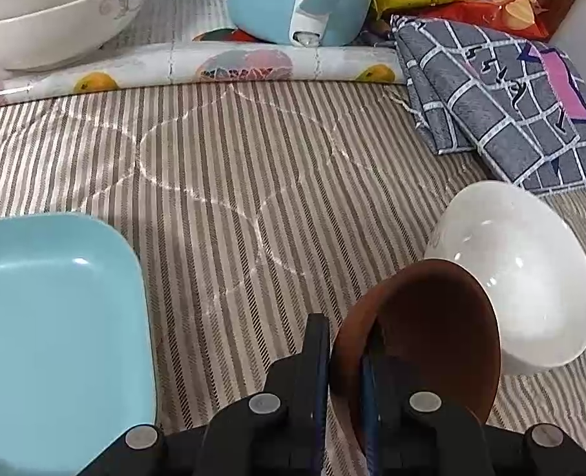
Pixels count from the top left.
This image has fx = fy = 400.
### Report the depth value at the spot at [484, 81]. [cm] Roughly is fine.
32

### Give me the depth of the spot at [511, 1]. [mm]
345

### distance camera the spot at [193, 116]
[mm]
288

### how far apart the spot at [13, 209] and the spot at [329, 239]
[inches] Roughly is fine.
9

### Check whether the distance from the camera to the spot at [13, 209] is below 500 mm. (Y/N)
Y

